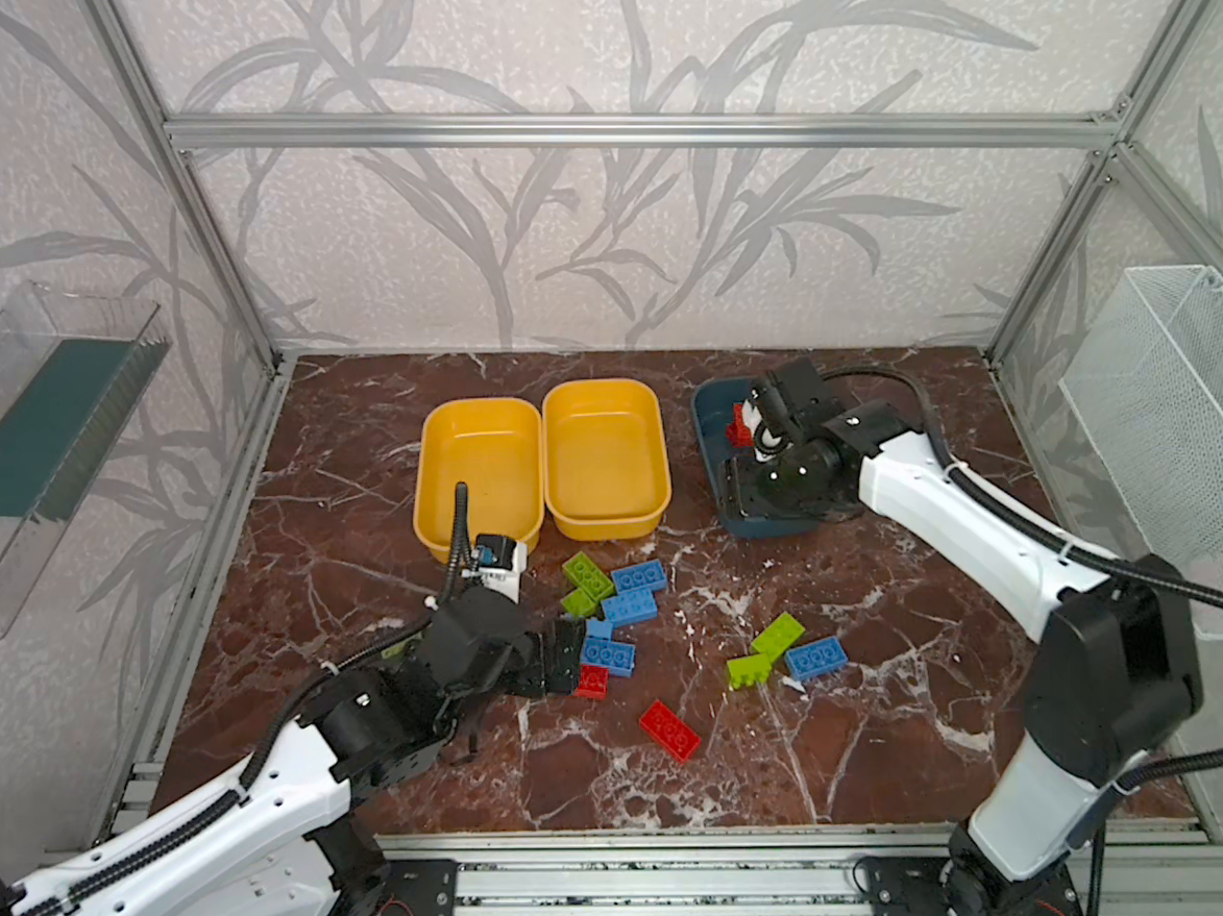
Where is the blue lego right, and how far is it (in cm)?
(814, 658), 89.4 cm
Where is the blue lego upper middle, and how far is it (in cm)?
(627, 605), 93.9 cm
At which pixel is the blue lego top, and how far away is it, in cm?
(641, 576), 95.6 cm
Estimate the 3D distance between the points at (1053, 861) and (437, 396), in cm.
92.2
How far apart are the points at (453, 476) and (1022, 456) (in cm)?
81.9
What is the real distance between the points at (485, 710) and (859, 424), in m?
0.387
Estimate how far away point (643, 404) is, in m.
1.102
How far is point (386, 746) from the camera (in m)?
0.533
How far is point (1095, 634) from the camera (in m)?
0.451
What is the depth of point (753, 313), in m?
1.217
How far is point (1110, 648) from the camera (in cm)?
46.0
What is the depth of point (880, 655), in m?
0.912
